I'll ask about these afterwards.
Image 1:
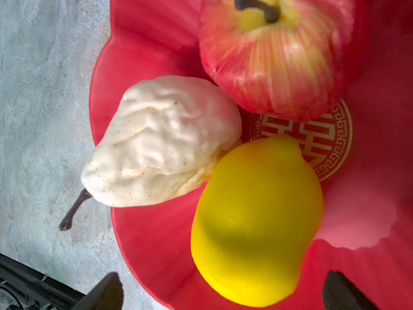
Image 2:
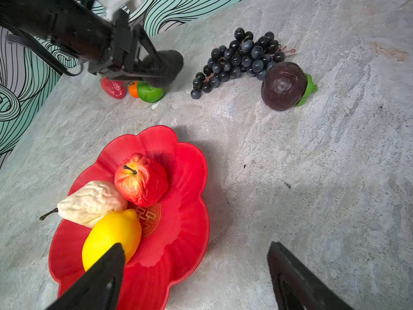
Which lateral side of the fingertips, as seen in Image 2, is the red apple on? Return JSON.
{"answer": "left"}
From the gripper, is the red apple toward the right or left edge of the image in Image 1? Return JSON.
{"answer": "right"}
